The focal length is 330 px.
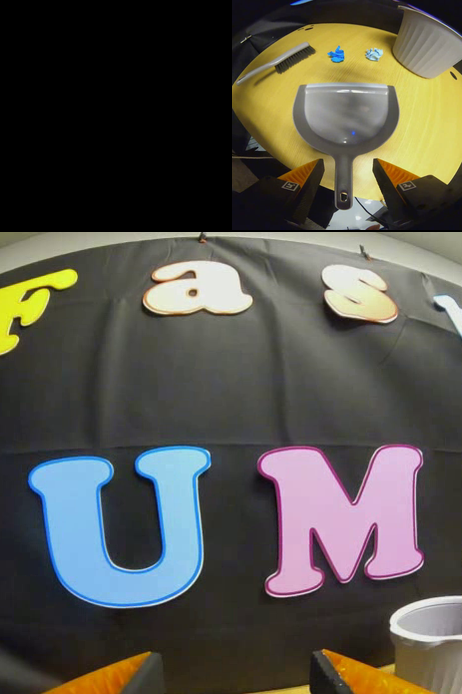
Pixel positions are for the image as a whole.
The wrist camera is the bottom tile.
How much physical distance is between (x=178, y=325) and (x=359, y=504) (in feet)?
1.723

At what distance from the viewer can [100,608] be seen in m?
0.496

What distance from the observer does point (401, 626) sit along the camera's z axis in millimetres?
466

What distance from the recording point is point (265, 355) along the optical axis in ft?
1.898

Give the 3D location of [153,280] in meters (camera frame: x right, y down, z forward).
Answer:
(-0.170, -0.471, 0.590)

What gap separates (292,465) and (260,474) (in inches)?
2.36

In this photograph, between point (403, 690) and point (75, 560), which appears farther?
point (75, 560)

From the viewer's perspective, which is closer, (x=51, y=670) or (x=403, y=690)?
(x=403, y=690)

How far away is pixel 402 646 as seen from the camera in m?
0.384

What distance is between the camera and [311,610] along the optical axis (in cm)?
53.8

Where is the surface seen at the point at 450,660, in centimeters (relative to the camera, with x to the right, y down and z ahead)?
(34.1, 32.3, 30.8)

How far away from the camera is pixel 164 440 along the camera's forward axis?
540 millimetres

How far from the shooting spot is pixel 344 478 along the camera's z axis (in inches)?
22.21

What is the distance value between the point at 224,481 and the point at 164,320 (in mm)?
383

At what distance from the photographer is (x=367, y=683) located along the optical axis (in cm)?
8.5

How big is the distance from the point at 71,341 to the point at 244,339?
0.344 metres

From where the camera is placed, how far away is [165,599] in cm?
50.5

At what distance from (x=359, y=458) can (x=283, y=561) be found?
26.4 cm

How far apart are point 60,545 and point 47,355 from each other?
426mm

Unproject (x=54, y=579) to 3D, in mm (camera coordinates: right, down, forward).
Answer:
(-332, 232, 489)

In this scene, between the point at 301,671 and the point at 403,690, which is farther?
the point at 301,671
